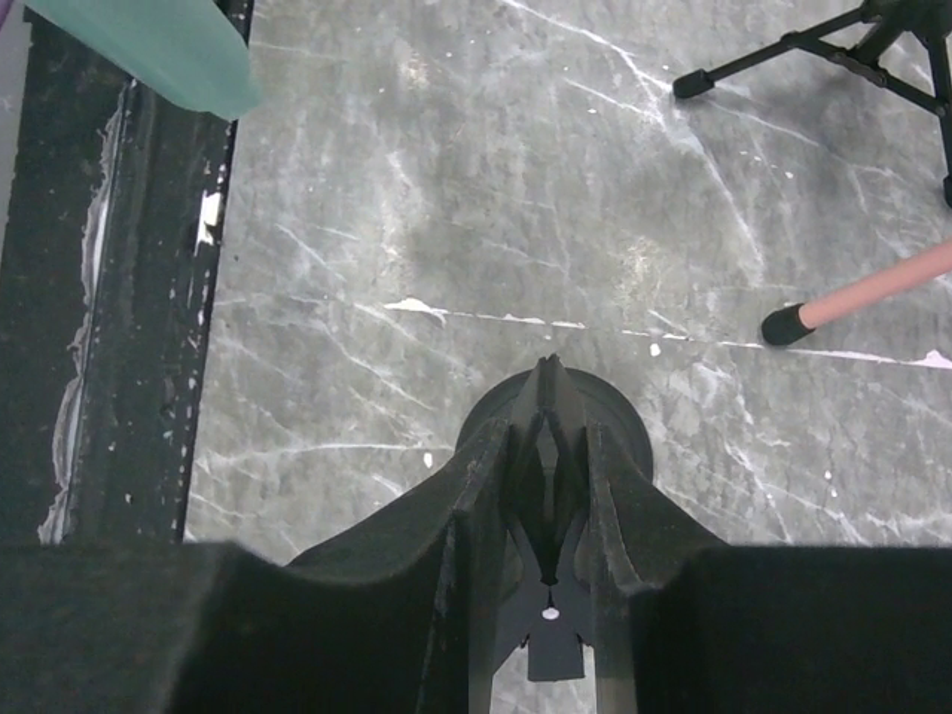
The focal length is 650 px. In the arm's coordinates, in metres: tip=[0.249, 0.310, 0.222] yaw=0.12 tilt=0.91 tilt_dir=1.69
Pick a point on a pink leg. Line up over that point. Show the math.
Pink leg: pixel (917, 274)
Spot straight below the gripper: (564, 402)
Offset right in the picture ≈ 0.162 m
Offset up in the picture ≈ 0.061 m
Picture right, in the arm's axes = (cos(yaw), sin(yaw)) = (cos(0.12), sin(0.12)) = (0.993, 0.120)
Picture up, in the arm's axes = (-sin(yaw), cos(yaw)) = (-0.120, 0.993)
Move = offset right · picture right + offset up · picture up = 0.162 · (0.993, 0.120) + 0.061 · (-0.120, 0.993) = (0.154, 0.080) m
New position = tip + move = (0.249, 0.310) + (0.154, 0.080) = (0.403, 0.390) m
Length of the move = √(0.154² + 0.080²) = 0.174 m
Lined up to begin with (within 0.02 m)? 0.174 ≥ 0.02, so no
